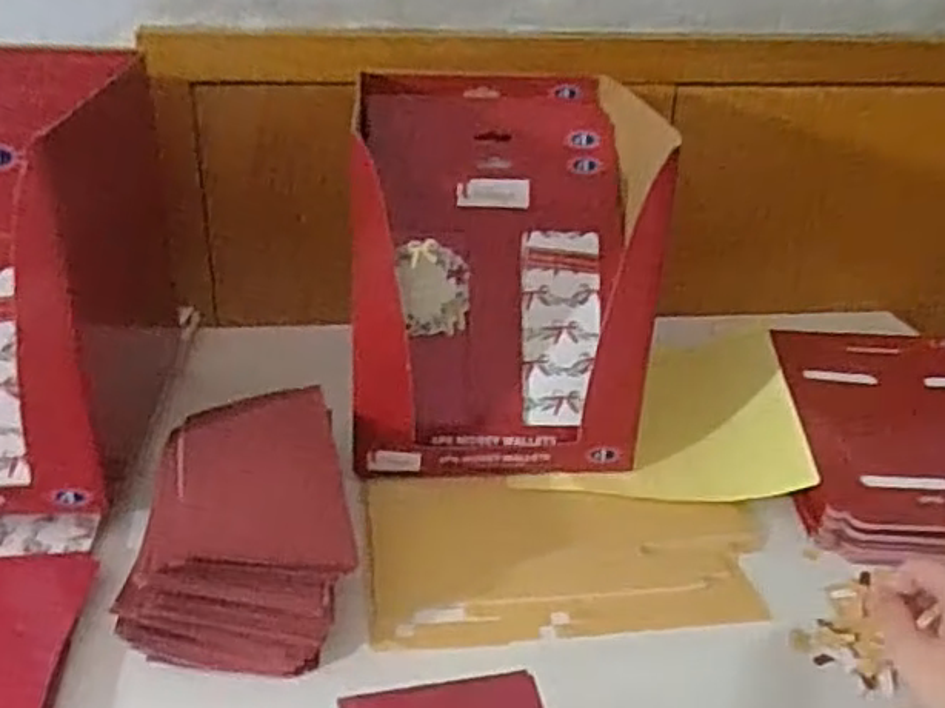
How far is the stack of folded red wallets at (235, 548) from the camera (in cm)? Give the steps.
Edges: (273, 391), (273, 676)
Real span ≈ 17.4 cm
Apparent span = 676 − 391 = 285 px
Focal length ≈ 910 px
Distance from the camera = focal length × real span / apparent span = 910 × 17.4 / 285 = 55.6 cm
